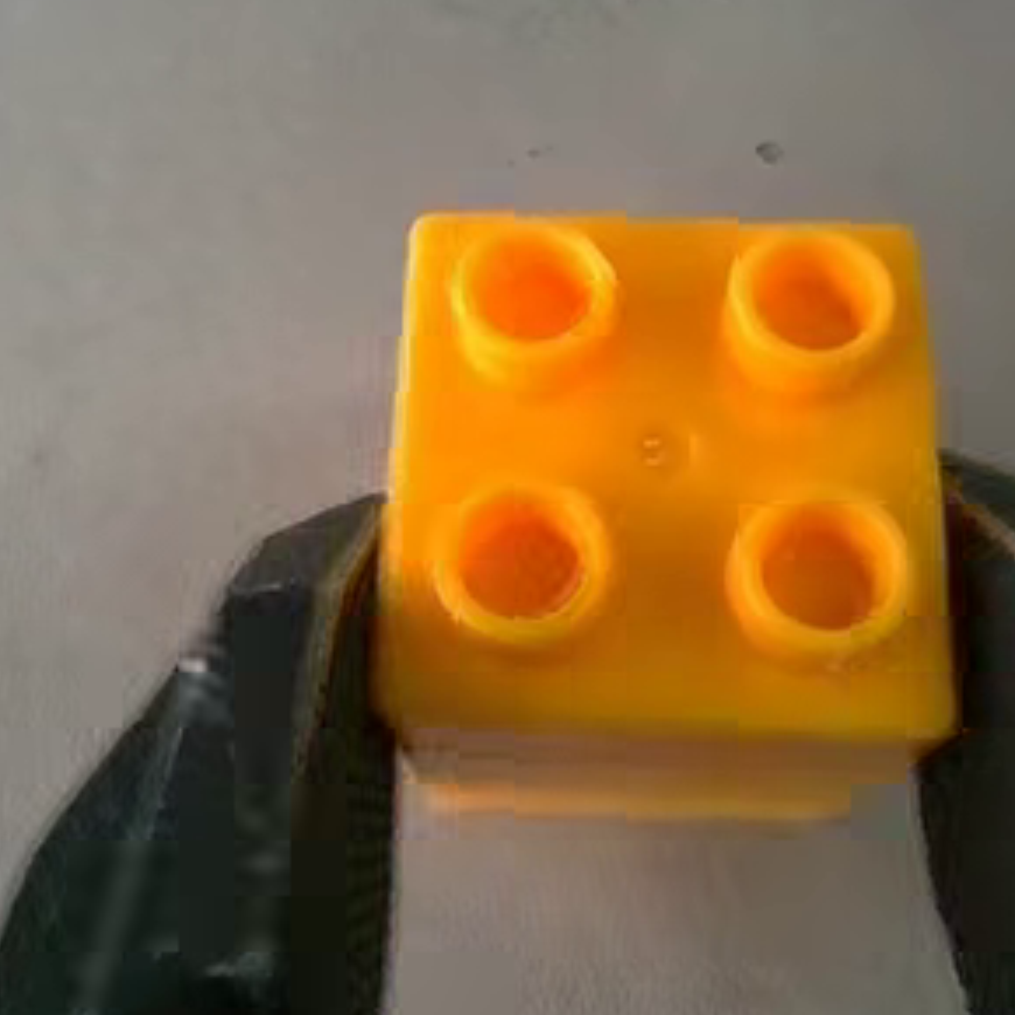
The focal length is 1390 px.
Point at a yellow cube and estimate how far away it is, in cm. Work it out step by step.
Position in the image: (666, 505)
Endpoints: (386, 510), (943, 526)
Size in the image = sqrt((943 - 386)^2 + (526 - 510)^2) = 557 px
Actual size ≈ 3.4 cm
Depth = focal length * actual size / size in the image = 1390 * 3.4 / 557 = 8.5 cm
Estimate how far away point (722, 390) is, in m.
0.09
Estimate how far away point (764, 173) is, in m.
0.14
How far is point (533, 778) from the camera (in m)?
0.09
